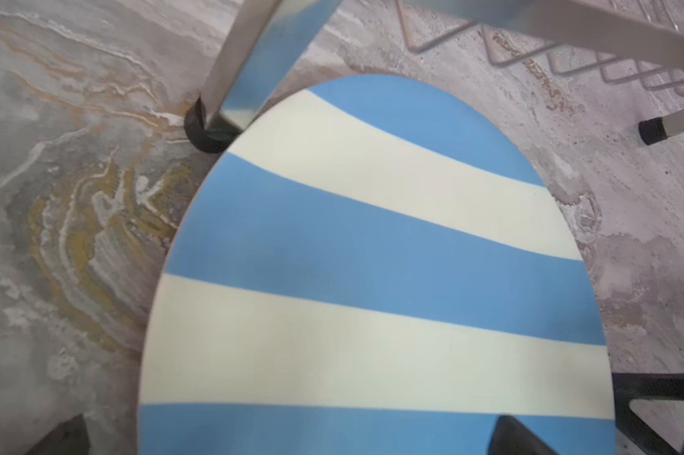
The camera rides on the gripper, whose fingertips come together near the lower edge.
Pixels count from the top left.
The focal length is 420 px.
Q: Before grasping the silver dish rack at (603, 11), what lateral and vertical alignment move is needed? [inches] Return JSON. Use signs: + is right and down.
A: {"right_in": 2.7, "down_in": -3.2}
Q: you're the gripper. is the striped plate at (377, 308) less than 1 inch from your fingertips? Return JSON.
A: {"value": false}
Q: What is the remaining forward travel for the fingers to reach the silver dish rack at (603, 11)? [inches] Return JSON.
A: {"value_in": 1.3}
